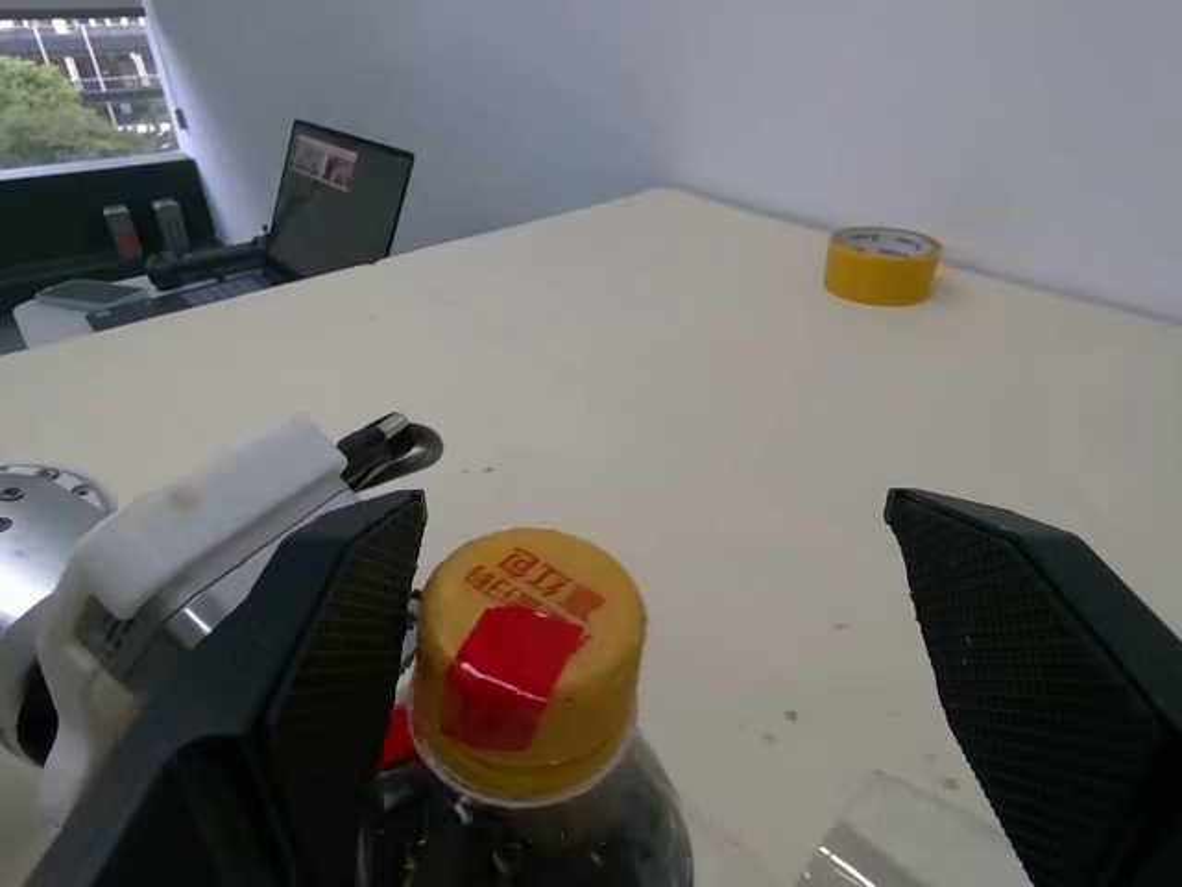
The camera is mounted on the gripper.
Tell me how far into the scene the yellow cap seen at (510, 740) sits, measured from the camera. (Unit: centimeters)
8.3
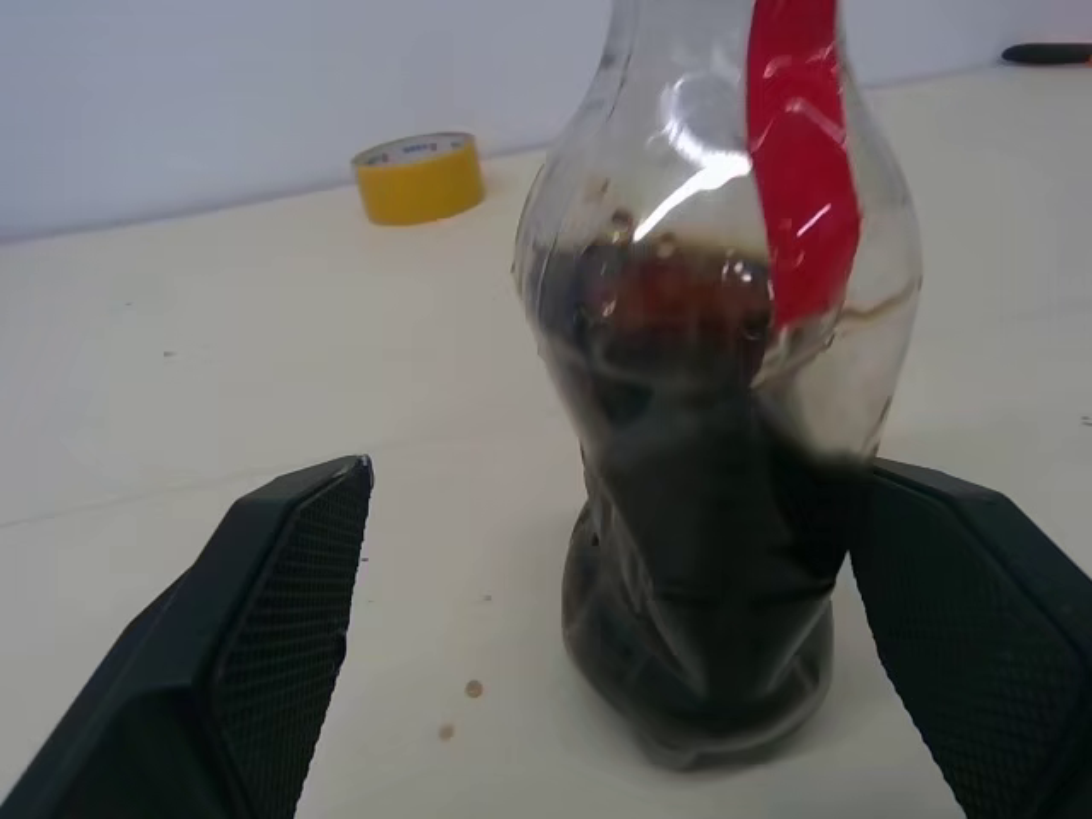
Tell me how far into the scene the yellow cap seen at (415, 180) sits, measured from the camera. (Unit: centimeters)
42.4
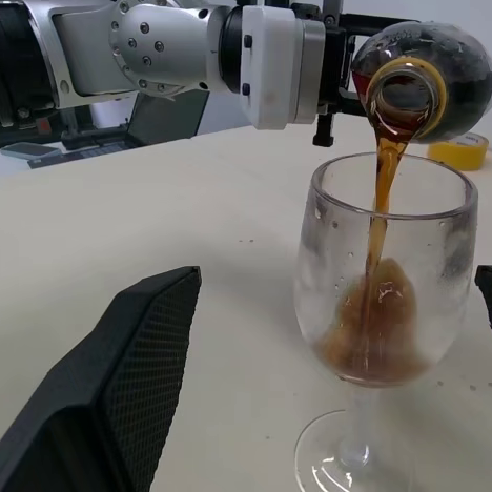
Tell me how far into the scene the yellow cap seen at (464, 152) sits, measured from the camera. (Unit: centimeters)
62.2
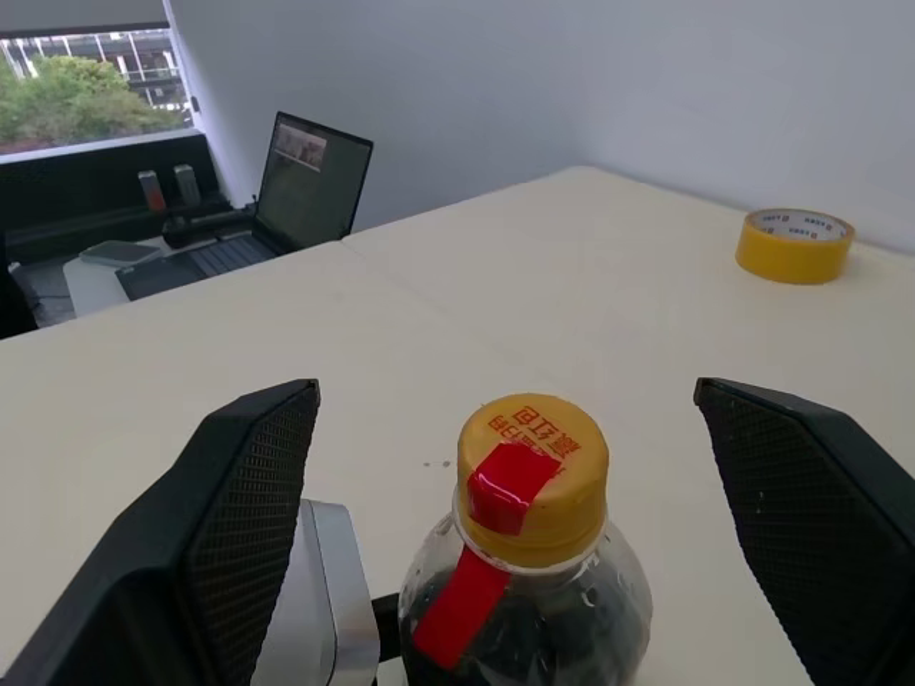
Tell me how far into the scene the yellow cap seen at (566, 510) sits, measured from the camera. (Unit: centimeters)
10.1
